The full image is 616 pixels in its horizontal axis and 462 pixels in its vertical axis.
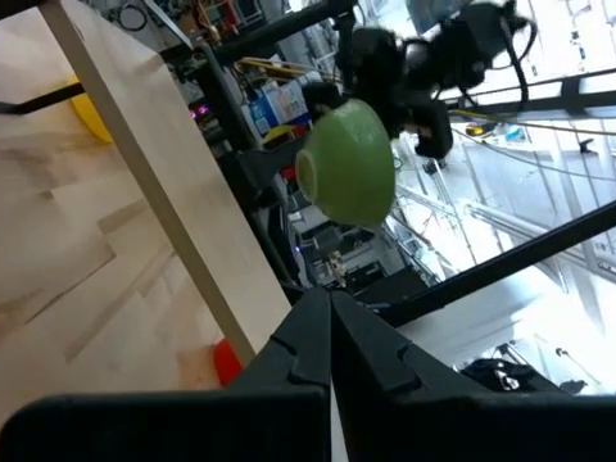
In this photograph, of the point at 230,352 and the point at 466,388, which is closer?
the point at 466,388

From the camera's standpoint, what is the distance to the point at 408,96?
43.2 centimetres

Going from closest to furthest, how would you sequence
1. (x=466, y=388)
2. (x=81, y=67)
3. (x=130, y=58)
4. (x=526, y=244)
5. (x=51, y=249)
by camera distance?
(x=466, y=388)
(x=81, y=67)
(x=130, y=58)
(x=51, y=249)
(x=526, y=244)

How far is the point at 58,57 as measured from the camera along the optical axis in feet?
1.61

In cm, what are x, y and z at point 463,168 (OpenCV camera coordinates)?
(132.3, -52.9, 357.7)

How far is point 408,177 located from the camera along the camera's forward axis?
370.3cm

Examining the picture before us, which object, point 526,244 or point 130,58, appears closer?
point 130,58

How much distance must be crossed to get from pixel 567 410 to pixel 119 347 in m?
0.39

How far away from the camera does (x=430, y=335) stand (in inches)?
126.63

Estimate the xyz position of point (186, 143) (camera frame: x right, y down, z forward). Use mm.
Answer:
(-98, -71, 333)

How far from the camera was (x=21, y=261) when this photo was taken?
29.9 centimetres

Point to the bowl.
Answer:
[345, 163]

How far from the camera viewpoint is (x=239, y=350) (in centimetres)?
25.6

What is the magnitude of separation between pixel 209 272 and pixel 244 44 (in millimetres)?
945

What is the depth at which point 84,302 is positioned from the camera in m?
0.35

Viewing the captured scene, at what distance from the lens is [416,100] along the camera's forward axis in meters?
0.43

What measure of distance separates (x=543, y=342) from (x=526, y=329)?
0.964ft

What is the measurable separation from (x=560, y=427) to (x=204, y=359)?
0.53 m
